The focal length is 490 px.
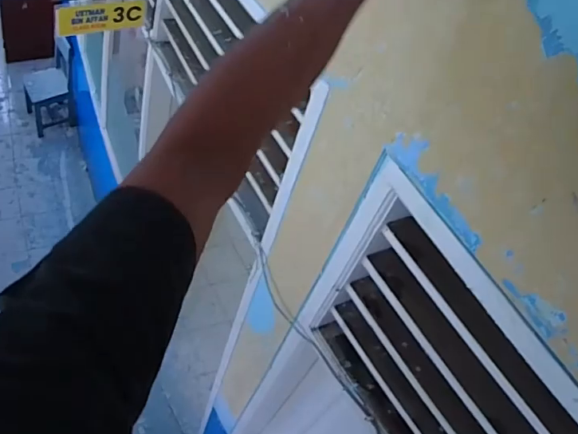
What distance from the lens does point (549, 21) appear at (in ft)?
1.301

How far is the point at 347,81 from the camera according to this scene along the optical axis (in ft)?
2.277

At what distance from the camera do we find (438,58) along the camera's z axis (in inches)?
21.04

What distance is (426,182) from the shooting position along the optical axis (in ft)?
1.988

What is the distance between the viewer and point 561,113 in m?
0.415

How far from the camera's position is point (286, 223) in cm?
96.8

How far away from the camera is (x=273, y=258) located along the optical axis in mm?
1058

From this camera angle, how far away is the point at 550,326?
486mm

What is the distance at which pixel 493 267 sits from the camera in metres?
0.543
